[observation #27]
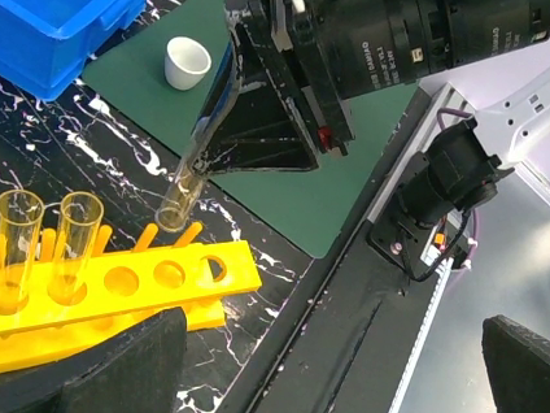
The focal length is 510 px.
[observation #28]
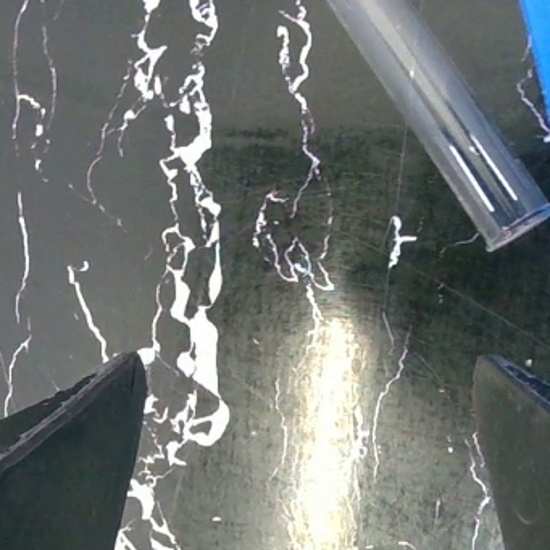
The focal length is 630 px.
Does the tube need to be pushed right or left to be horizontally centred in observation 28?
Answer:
Left
